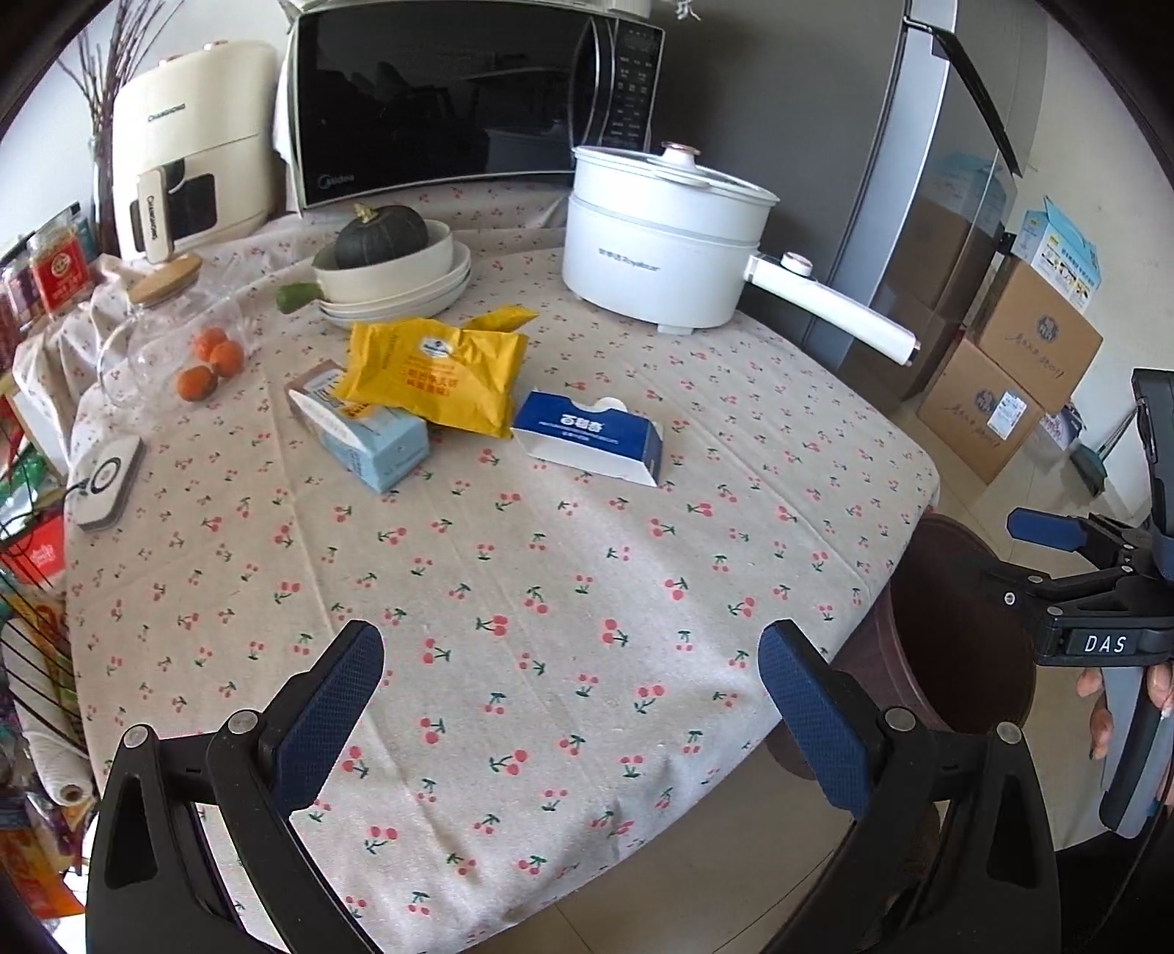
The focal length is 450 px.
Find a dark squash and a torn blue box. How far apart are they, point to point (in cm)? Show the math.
Dark squash: at (382, 235), depth: about 35.7 cm
Torn blue box: at (588, 437), depth: about 29.7 cm
Offset in the image plane: about 28.9 cm
Depth offset = 35.7 - 29.7 = 6.0 cm
Straight-line distance = sqrt(offset in the image plane^2 + depth offset^2) = sqrt(28.9^2 + 6.0^2) = 29.5 cm
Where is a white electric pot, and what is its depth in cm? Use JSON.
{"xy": [661, 235], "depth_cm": 37.6}
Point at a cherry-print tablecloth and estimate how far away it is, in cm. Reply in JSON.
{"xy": [551, 588], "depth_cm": 25.6}
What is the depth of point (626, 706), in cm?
21.2
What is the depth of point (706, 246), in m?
0.382
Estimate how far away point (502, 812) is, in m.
0.171
